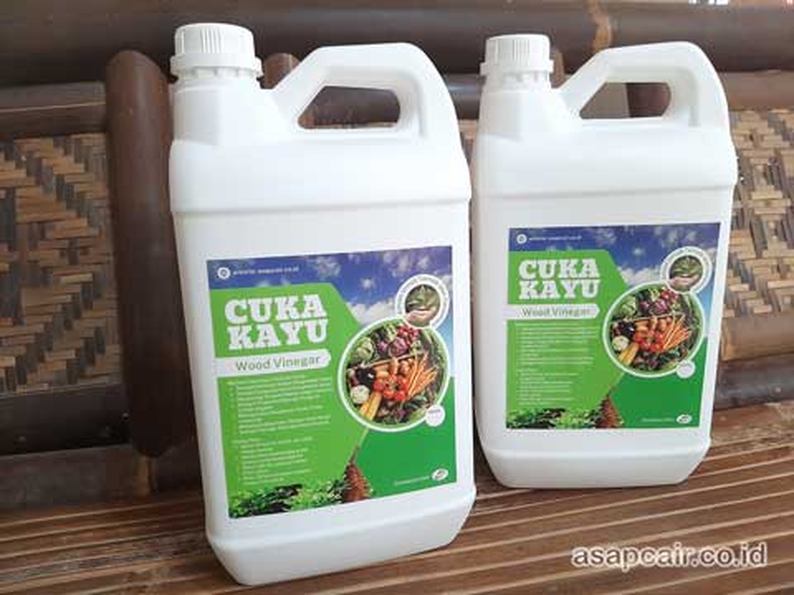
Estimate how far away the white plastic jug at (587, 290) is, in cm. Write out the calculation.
Edges: (610, 48), (587, 486)
Physical size ≈ 34.7 cm
Size in the image = √((610 - 587)² + (486 - 48)²) = 439 px
Focal length ≈ 620 px
Depth = focal length · physical size / size in the image = 620 · 34.7 / 439 = 49.0 cm
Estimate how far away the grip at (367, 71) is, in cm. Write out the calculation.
Edges: (264, 91), (449, 91)
Physical size ≈ 11.8 cm
Size in the image = 449 - 264 = 185 px
Depth = focal length · physical size / size in the image = 620 · 11.8 / 185 = 39.5 cm
